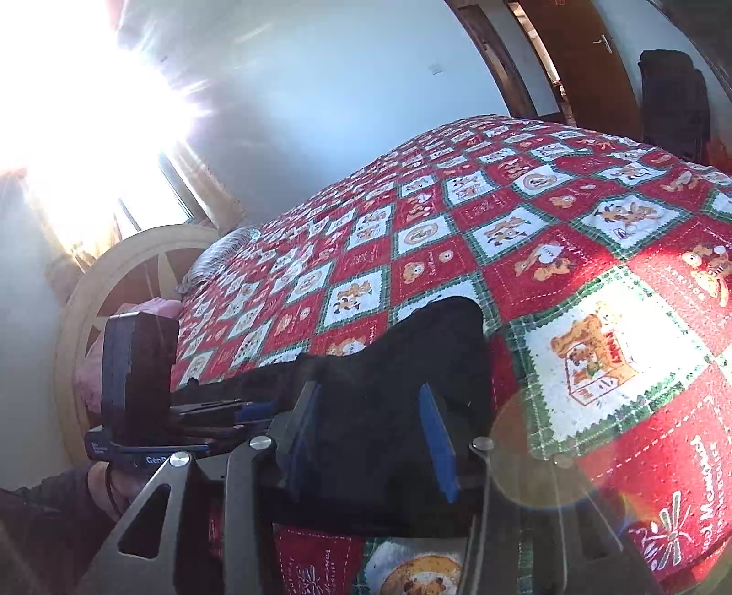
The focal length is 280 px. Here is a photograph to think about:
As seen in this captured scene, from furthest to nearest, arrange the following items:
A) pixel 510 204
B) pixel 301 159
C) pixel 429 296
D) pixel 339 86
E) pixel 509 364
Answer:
pixel 301 159
pixel 339 86
pixel 510 204
pixel 429 296
pixel 509 364

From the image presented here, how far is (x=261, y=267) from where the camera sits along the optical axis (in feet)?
2.454

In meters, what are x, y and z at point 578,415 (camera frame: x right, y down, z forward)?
(0.088, 0.042, 0.089)

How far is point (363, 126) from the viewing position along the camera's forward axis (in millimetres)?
1960

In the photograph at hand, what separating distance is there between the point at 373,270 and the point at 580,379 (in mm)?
288

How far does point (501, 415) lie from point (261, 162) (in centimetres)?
272.2

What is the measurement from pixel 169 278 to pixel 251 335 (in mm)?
1409

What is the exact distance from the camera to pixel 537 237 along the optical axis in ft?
0.700

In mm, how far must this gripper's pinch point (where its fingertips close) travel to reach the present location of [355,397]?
58

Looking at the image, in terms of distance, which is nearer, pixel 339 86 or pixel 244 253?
pixel 244 253

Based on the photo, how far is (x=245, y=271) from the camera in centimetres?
80.3

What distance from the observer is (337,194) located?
3.391ft

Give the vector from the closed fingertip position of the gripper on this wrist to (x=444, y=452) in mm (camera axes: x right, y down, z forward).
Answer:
(23, 7, -51)

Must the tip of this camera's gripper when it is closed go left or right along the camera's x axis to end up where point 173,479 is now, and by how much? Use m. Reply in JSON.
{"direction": "left", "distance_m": 0.057}

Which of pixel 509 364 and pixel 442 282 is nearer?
pixel 509 364

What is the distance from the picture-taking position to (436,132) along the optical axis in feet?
3.798

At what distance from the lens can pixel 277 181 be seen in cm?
229.8

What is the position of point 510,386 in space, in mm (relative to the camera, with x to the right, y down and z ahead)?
(73, 37, 129)

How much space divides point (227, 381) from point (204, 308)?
2.031ft

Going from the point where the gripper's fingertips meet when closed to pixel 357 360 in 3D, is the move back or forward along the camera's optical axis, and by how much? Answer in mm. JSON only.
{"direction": "forward", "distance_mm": 80}

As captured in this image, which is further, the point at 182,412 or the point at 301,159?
the point at 301,159

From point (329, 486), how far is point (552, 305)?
0.171 m

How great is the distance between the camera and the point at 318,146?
209.4cm

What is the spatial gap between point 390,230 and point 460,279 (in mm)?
235

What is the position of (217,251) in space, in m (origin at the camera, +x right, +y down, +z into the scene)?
(-0.870, -0.363, 1.421)

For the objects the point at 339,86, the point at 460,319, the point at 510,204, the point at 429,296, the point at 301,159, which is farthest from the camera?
the point at 301,159

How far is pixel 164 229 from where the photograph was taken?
138.2 cm
